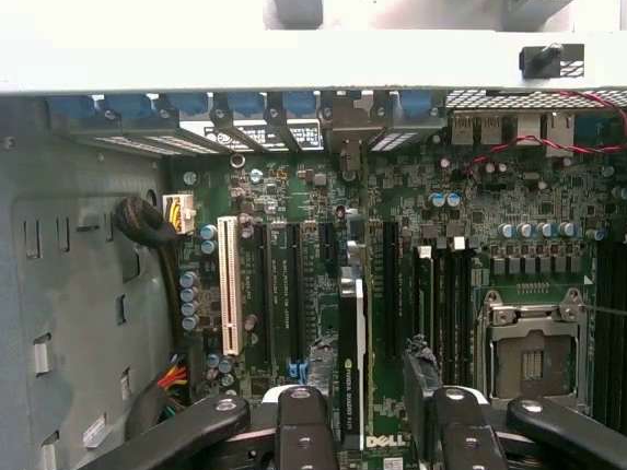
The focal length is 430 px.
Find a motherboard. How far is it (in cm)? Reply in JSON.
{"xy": [431, 250], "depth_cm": 26.3}
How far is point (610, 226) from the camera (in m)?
0.282
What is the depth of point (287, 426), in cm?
9.0
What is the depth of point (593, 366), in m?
0.292
